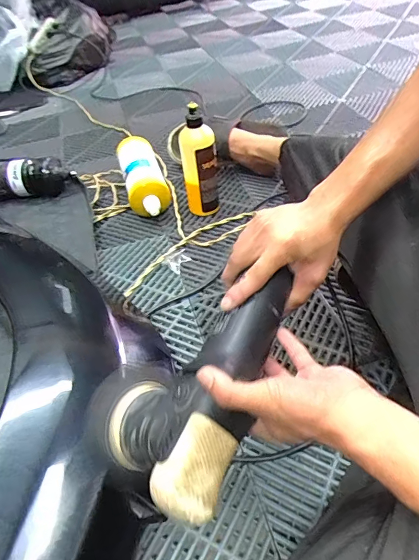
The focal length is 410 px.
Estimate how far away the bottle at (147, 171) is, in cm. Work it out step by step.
Opposite edges: (134, 135), (154, 216)
Physical size ≈ 17.9 cm
Size in pixels = √((154 − 134)² + (216 − 135)²) = 83 px
Distance from the camera = focal length × physical size ÷ size in pixels = 410 × 17.9 ÷ 83 = 88.4 cm
